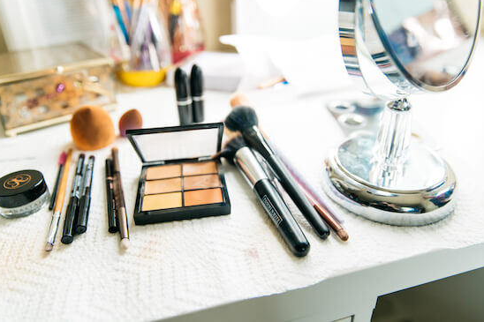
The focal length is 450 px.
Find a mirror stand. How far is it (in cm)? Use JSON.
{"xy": [392, 173], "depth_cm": 42.1}
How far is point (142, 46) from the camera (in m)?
0.636
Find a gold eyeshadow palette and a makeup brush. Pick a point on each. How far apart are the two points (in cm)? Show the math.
Gold eyeshadow palette: pixel (179, 173), depth ≈ 44.4 cm
Makeup brush: pixel (300, 179), depth ≈ 42.7 cm
Gap in the image plane ≈ 11.7 cm
Depth gap = 44.4 − 42.7 = 1.7 cm
Straight-line distance = √(gap in the image plane² + depth gap²) = √(11.7² + 1.7²) = 11.8 cm
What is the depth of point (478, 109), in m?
0.591
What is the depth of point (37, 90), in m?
0.531
